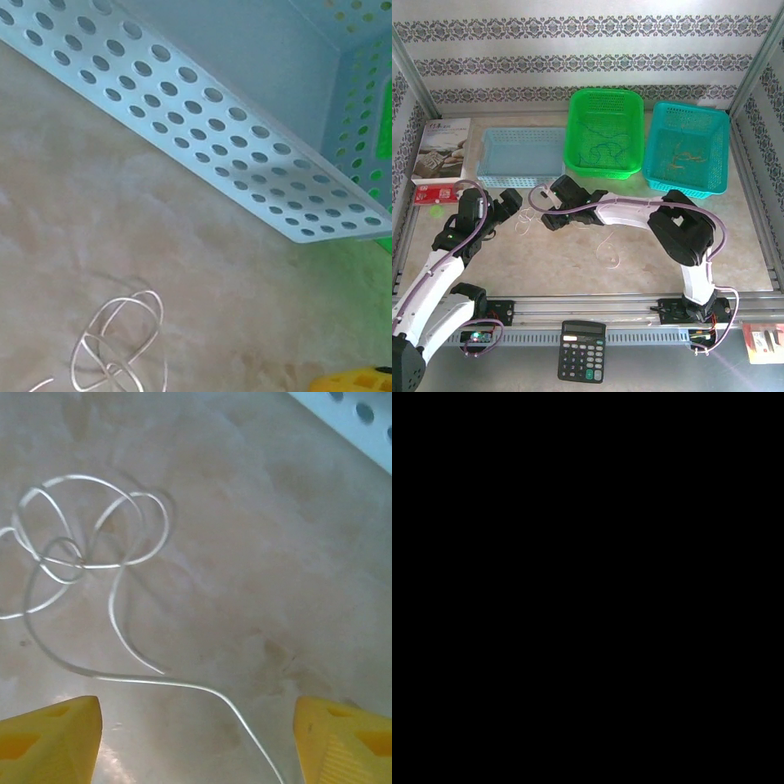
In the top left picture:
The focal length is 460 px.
Operator: Give the lateral move that would center the gripper on the knot seen at (113, 371).
A) left: 3.4 cm
B) right: 3.4 cm
Robot: A
Operator: Give the along-axis distance from the fingertip plane to the knot seen at (113, 371).
A) 10.1 cm
B) 14.3 cm
Robot: A
